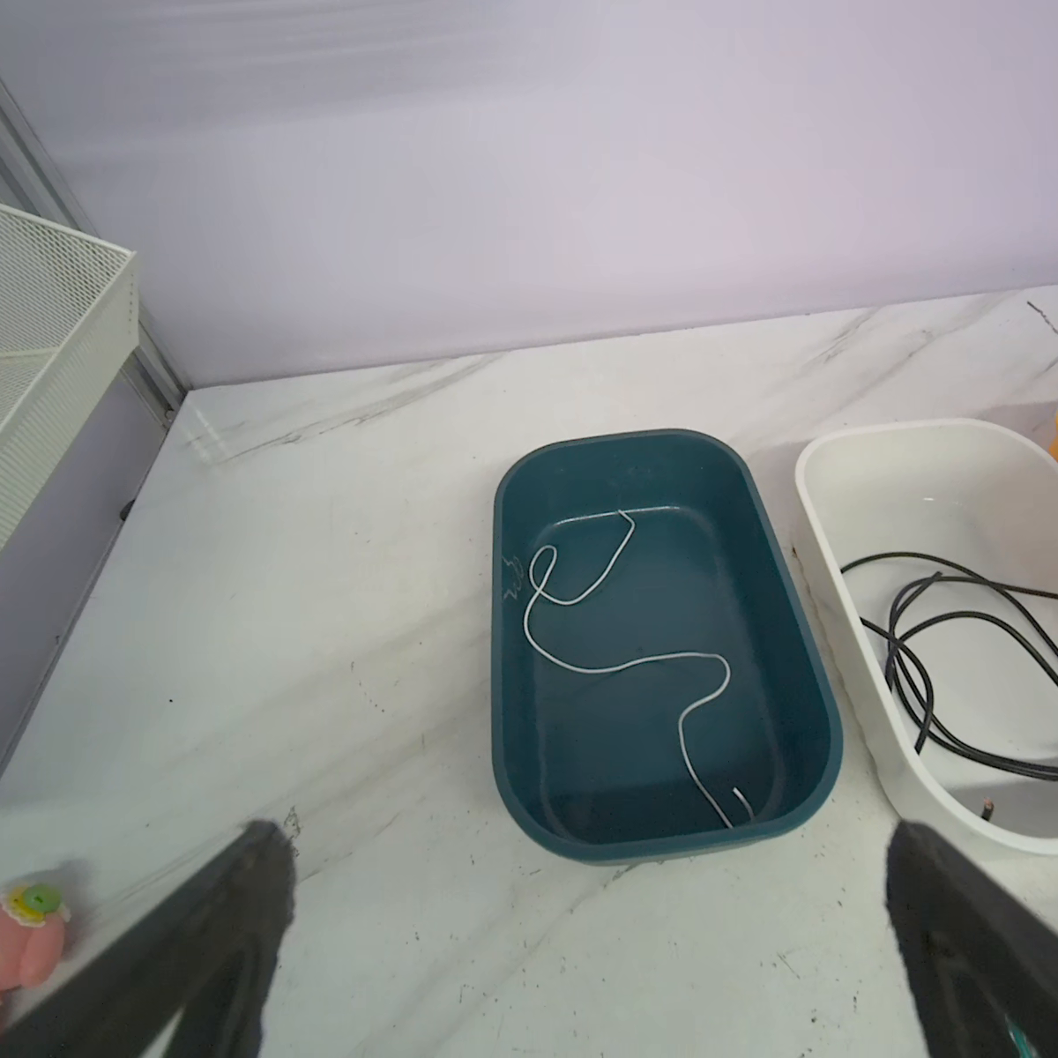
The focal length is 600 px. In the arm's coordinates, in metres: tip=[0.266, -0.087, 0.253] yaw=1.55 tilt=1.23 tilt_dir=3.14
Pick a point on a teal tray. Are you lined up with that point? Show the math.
Teal tray: at (601, 795)
Spot straight below the gripper: (622, 1035)
Offset right in the picture ≈ -0.007 m
Offset up in the picture ≈ 0.094 m
Picture right, in the arm's axes = (cos(yaw), sin(yaw)) = (cos(1.55), sin(1.55)) = (0.021, 1.000)
Picture up, in the arm's axes = (-sin(yaw), cos(yaw)) = (-1.000, 0.021)
Move = offset right × picture right + offset up × picture up = -0.007 × (0.021, 1.000) + 0.094 × (-1.000, 0.021) = (-0.094, -0.005) m
Target = tip + move = (0.266, -0.087) + (-0.094, -0.005) = (0.172, -0.092) m
Length of the move = √((-0.094)² + (-0.005)²) = 0.094 m
Lined up (within 0.02 m)? 0.094 ≥ 0.02, so no
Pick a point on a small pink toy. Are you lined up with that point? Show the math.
Small pink toy: at (2, 949)
Spot straight below the gripper: (622, 1035)
Offset right in the picture ≈ -0.278 m
Offset up in the picture ≈ 0.030 m
Picture right, in the arm's axes = (cos(yaw), sin(yaw)) = (cos(1.55), sin(1.55)) = (0.021, 1.000)
Picture up, in the arm's axes = (-sin(yaw), cos(yaw)) = (-1.000, 0.021)
Move = offset right × picture right + offset up × picture up = -0.278 × (0.021, 1.000) + 0.030 × (-1.000, 0.021) = (-0.036, -0.277) m
Target = tip + move = (0.266, -0.087) + (-0.036, -0.277) = (0.230, -0.364) m
Length of the move = √((-0.036)² + (-0.277)²) = 0.279 m
Lined up (within 0.02 m)? 0.279 ≥ 0.02, so no
